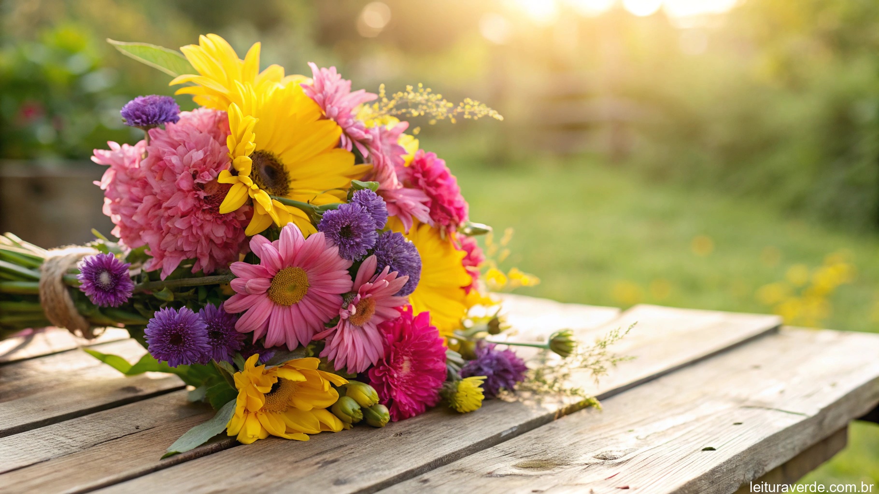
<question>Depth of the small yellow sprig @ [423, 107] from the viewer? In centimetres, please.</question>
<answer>72.1 cm</answer>
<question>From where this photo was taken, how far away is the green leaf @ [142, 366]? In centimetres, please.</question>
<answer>70.6 cm</answer>
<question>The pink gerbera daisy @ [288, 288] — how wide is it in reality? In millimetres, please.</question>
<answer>75 mm</answer>
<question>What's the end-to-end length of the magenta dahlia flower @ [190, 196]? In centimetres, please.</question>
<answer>9.5 cm</answer>
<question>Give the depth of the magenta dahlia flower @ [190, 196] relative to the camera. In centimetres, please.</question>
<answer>62.7 cm</answer>
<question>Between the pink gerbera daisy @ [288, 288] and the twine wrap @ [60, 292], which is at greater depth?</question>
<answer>the twine wrap</answer>
